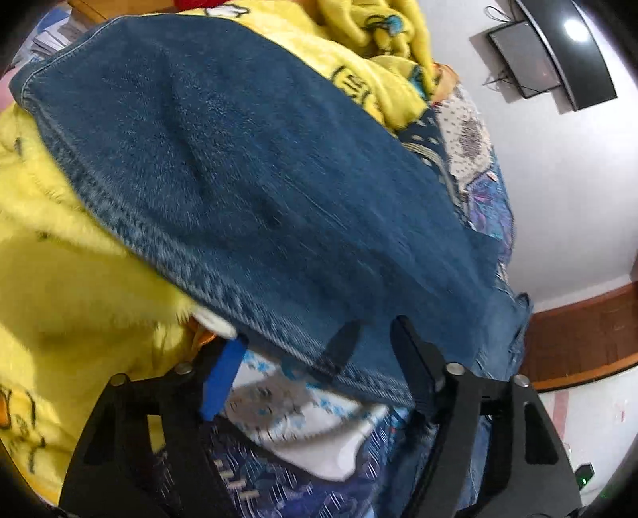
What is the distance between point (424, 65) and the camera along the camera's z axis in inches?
7.94

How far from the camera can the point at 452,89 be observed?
32.8 cm

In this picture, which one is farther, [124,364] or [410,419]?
[410,419]

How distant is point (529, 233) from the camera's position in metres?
1.299

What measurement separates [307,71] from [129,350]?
161mm

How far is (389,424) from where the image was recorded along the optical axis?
138 millimetres

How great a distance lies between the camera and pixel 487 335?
195mm

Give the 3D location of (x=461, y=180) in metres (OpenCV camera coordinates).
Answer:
(0.302, -0.162, 0.439)

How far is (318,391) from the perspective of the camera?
118 millimetres

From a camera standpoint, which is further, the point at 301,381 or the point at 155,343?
the point at 301,381

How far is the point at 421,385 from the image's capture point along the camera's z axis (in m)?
0.074

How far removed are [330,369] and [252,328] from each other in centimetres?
4.2

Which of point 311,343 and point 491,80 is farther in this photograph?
point 491,80

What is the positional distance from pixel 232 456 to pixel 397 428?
0.120 metres

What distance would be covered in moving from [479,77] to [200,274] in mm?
1500

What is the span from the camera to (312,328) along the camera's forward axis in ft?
0.317

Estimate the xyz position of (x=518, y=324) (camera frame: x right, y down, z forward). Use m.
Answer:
(0.338, 0.115, 0.301)

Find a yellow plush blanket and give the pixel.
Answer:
(67,287)
